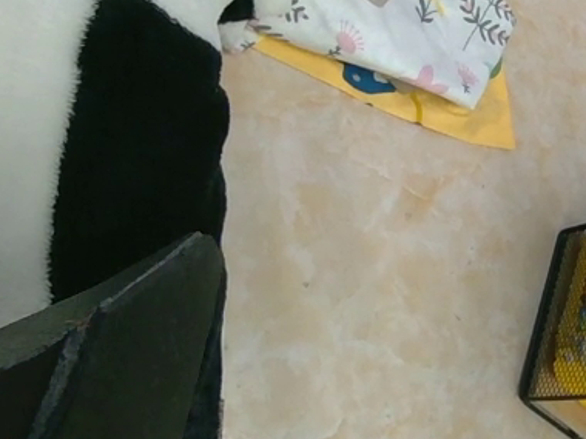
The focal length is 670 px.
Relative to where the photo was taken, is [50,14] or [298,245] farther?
[298,245]

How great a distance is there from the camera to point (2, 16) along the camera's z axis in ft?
0.571

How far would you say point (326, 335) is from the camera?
1.386 feet

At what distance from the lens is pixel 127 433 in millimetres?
108

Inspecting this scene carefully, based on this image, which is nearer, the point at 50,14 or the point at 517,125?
the point at 50,14

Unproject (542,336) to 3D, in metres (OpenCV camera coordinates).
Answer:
(0.197, 0.094, 0.513)

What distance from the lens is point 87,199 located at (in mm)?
186

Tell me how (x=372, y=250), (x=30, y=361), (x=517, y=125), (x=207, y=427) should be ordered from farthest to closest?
(x=517, y=125) > (x=372, y=250) > (x=207, y=427) > (x=30, y=361)

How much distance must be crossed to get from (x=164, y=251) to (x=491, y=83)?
0.475 metres

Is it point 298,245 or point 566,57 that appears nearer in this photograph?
point 298,245

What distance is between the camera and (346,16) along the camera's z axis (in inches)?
17.07

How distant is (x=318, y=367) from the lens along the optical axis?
1.363ft

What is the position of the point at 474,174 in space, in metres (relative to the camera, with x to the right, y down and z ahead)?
(0.146, -0.036, 0.522)

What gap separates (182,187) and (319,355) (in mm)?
226

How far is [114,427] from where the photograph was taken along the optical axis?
104 millimetres

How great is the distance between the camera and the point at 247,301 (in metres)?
0.400

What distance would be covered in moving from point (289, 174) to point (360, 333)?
4.40 inches

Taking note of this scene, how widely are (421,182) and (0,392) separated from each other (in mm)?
434

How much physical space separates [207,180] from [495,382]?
339 mm

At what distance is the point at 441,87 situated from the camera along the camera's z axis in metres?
0.479

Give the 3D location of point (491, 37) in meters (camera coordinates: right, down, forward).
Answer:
(0.165, -0.151, 0.528)

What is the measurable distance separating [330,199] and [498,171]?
0.175 meters

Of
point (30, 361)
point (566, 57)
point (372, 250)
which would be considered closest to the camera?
point (30, 361)
